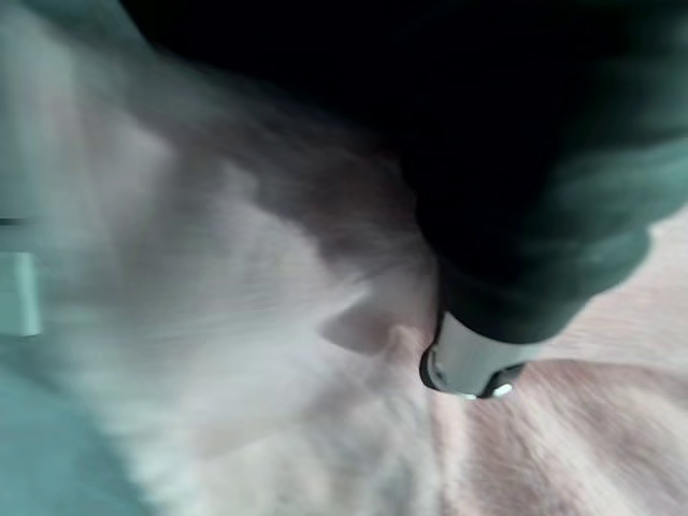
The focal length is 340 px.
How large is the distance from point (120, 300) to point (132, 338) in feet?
0.040

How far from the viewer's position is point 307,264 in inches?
4.06

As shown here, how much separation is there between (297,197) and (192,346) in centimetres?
5.6

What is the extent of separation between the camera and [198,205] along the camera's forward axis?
100 millimetres

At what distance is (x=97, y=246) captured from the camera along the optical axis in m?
0.101

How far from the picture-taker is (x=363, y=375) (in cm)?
11.0

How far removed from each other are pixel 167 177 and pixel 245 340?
0.054 meters

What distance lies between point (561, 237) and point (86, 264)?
0.414 feet

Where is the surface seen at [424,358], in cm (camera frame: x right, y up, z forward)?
(2.2, -2.3, 9.7)

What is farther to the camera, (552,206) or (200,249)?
(200,249)

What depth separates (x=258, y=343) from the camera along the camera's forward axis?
0.344ft

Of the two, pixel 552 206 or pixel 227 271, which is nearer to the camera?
pixel 552 206

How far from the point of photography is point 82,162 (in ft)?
0.324

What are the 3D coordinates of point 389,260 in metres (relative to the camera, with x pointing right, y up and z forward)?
(0.013, 0.006, 0.105)

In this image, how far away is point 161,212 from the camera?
0.330 ft

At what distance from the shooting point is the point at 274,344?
105 millimetres

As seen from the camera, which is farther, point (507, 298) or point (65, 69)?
point (65, 69)

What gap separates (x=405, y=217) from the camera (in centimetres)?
10.5

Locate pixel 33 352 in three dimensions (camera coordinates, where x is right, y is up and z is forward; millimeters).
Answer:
(-110, -26, 116)

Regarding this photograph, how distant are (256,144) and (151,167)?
3.2 cm
